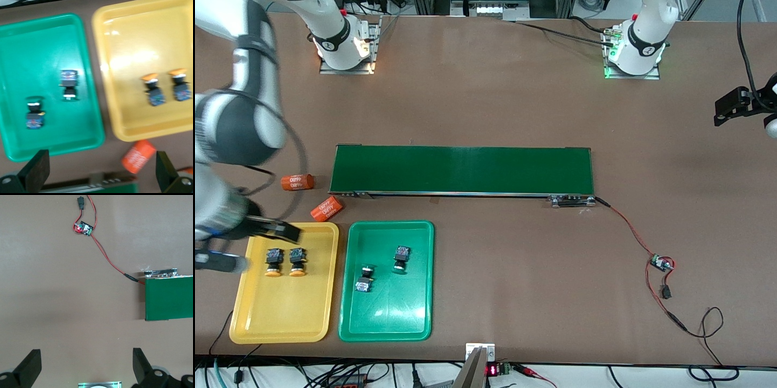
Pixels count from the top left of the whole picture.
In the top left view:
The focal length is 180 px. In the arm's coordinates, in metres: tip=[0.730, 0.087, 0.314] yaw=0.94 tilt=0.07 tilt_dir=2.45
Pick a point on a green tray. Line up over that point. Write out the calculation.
Green tray: at (2, 69)
Spot straight below the gripper: (110, 108)
Gap right in the image ≈ -0.273 m
Gap up in the image ≈ 0.100 m
Image right, in the arm's axes = (cos(yaw), sin(yaw)) = (cos(0.94), sin(0.94)) = (0.590, 0.808)
Image up, in the arm's axes = (-sin(yaw), cos(yaw)) = (-0.808, 0.590)
Move = gap right · image right + gap up · image up = -0.273 · (0.590, 0.808) + 0.100 · (-0.808, 0.590) = (-0.242, -0.162) m
Target = tip + move = (0.730, 0.087) + (-0.242, -0.162) = (0.488, -0.075) m
Distance to move = √((-0.242)² + (-0.162)²) = 0.291 m
Lined up already (within 0.02 m)? 0.291 ≥ 0.02, so no
